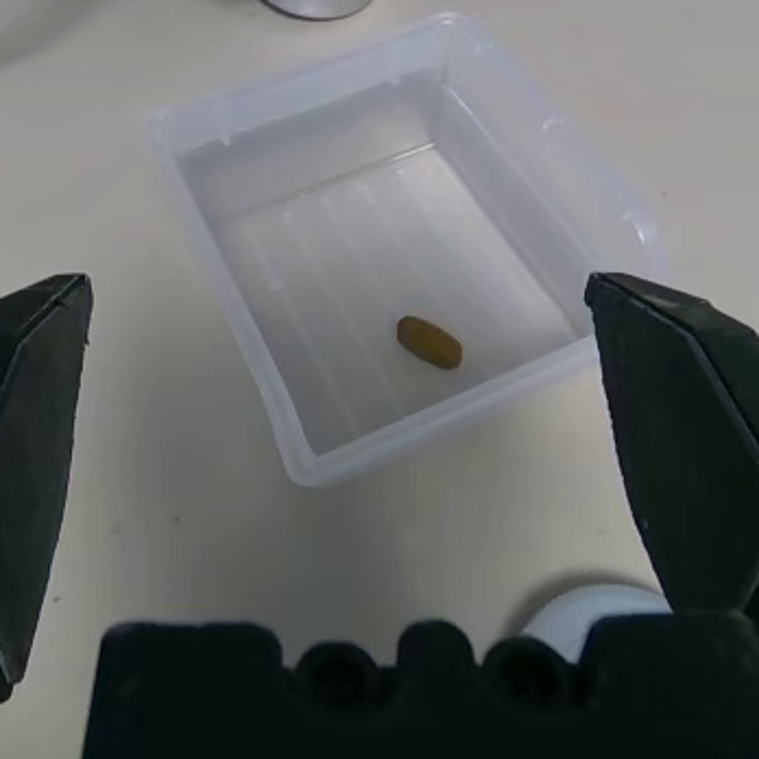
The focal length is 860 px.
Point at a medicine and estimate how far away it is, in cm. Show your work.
Pixel: (430, 343)
Opposite edges: (397, 327), (462, 359)
Apparent size = √((462 - 397)² + (359 - 327)²) = 72 px
Real size ≈ 1.9 cm
Distance from the camera = focal length · real size / apparent size = 860 · 1.9 / 72 = 22.7 cm
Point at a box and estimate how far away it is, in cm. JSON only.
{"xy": [404, 245], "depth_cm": 25.2}
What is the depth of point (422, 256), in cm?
24.9
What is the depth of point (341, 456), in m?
0.21
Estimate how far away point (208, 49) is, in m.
0.32
